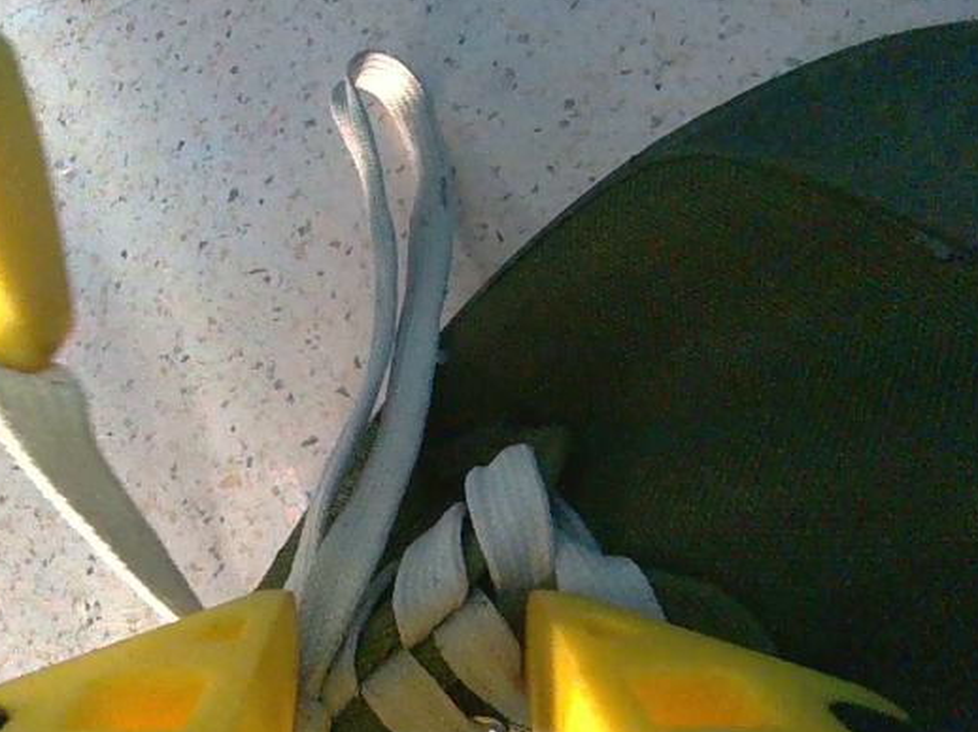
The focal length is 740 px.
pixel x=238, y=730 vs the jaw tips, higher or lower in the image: lower
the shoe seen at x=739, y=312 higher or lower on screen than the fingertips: higher
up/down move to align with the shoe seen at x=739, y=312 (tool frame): up 2.9 cm
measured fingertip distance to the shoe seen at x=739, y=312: 6.6 cm
